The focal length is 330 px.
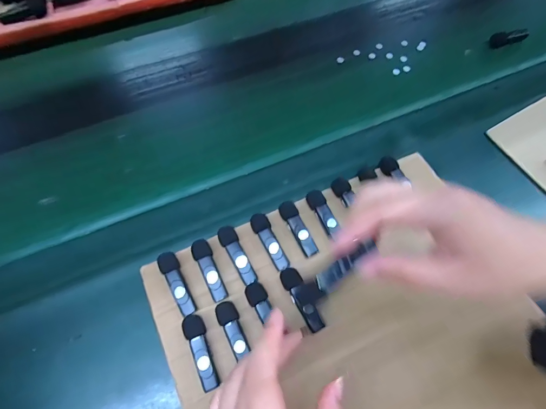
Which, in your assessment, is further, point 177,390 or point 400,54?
point 400,54

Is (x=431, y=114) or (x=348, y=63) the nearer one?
(x=431, y=114)

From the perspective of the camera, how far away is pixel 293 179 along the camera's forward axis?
388mm

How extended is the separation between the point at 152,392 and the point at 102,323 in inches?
3.22

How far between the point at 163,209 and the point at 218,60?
0.253m

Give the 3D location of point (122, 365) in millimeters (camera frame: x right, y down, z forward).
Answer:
(-139, 149, 302)

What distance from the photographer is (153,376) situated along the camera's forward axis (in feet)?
0.975

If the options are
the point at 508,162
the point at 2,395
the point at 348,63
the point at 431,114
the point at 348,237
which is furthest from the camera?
the point at 348,63

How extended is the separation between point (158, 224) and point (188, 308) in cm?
11.0

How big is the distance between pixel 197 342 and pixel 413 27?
1.789ft

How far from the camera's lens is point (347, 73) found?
1.584 feet

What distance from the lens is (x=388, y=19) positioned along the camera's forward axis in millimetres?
530

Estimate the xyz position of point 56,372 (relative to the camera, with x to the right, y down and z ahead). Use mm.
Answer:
(-196, 152, 296)

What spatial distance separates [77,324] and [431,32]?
62.4 centimetres

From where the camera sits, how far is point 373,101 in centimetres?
45.5

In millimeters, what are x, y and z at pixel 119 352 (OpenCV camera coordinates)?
(-144, 139, 306)

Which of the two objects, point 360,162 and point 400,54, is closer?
point 360,162

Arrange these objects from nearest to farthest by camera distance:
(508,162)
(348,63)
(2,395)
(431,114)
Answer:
(2,395)
(508,162)
(431,114)
(348,63)

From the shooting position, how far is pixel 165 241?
363 mm

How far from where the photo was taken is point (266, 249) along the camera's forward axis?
334mm

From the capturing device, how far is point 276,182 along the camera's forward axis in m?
0.391

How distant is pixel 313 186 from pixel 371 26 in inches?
12.85

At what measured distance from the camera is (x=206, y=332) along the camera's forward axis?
30.0 cm
